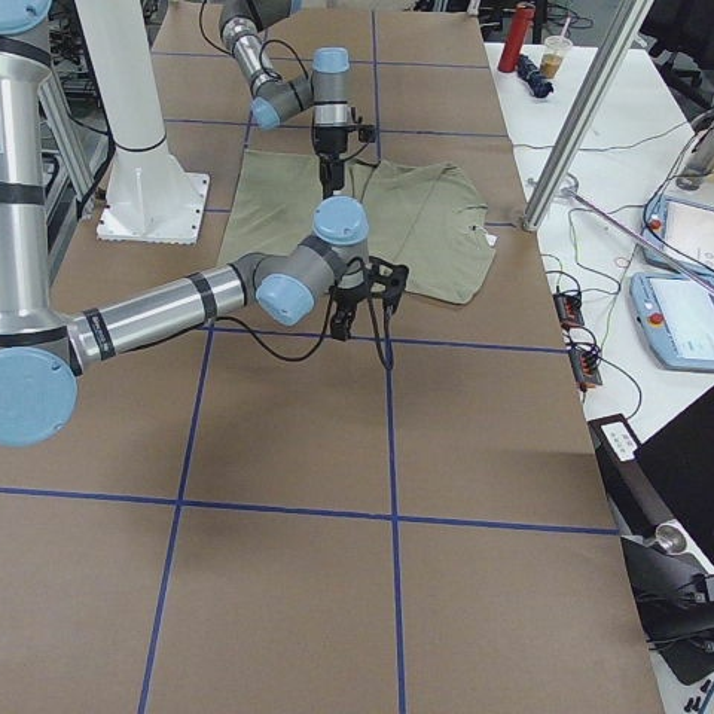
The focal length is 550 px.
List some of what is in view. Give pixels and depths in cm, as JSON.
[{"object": "iced coffee cup", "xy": [552, 54], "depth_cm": 202.4}, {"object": "red cylindrical bottle", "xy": [518, 33], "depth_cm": 195.7}, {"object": "black laptop", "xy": [695, 481], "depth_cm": 89.7}, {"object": "long reacher grabber tool", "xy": [570, 189], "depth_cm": 168.6}, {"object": "aluminium frame post", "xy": [626, 23], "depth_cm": 102.1}, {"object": "folded dark blue umbrella", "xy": [528, 70], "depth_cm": 202.9}]
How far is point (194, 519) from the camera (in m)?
1.001
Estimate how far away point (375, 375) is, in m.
1.181
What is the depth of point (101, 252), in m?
1.391
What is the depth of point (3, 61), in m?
0.559
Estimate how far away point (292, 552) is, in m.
0.970
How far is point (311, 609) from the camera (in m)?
0.915
